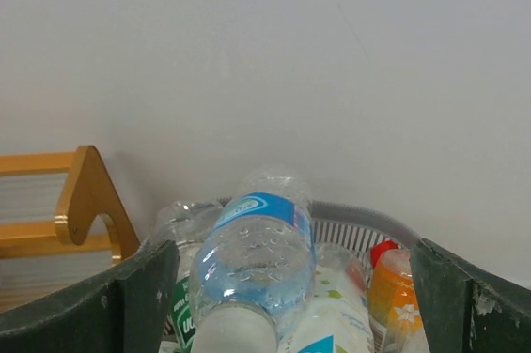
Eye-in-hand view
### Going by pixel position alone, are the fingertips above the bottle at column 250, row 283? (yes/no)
yes

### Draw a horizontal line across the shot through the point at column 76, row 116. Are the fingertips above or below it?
below

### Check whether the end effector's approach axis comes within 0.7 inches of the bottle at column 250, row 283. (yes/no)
no

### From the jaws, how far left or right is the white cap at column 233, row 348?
left by 2.2 centimetres

